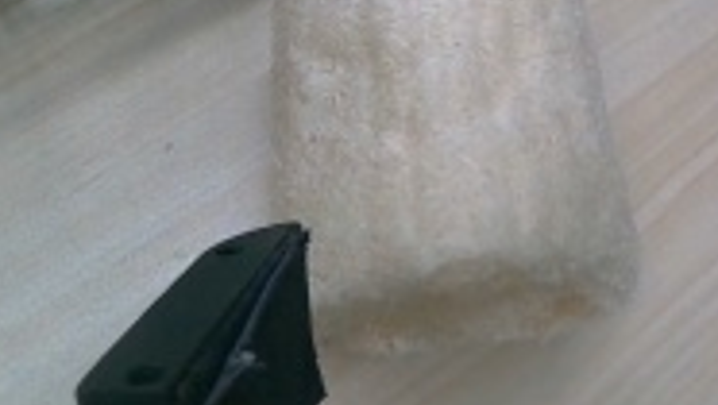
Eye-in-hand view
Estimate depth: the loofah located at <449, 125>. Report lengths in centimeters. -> 13.1 cm
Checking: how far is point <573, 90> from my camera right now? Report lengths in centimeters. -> 14.1 cm
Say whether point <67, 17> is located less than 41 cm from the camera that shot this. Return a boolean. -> true
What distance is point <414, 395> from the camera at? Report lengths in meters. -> 0.181 m
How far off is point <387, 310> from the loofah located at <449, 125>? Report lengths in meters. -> 0.032 m
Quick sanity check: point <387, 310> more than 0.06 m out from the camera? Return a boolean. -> true
